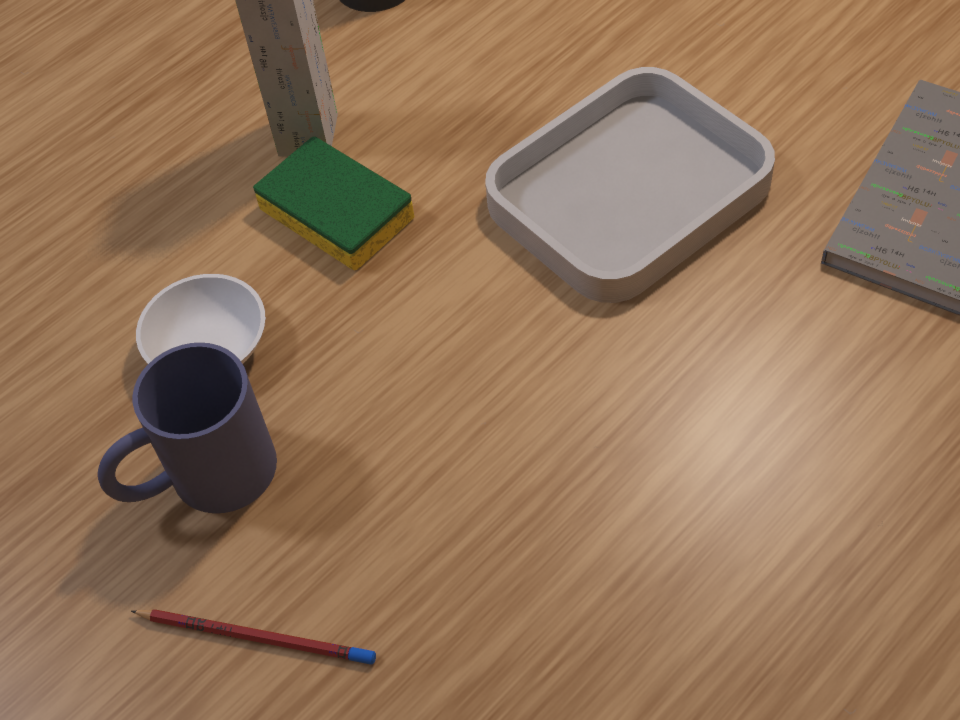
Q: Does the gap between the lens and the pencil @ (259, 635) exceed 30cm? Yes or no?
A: yes
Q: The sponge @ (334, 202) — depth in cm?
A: 92.4cm
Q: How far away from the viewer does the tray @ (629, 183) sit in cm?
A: 94.4cm
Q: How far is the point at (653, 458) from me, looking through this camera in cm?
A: 81.8cm
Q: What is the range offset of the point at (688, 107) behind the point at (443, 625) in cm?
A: 20.7cm
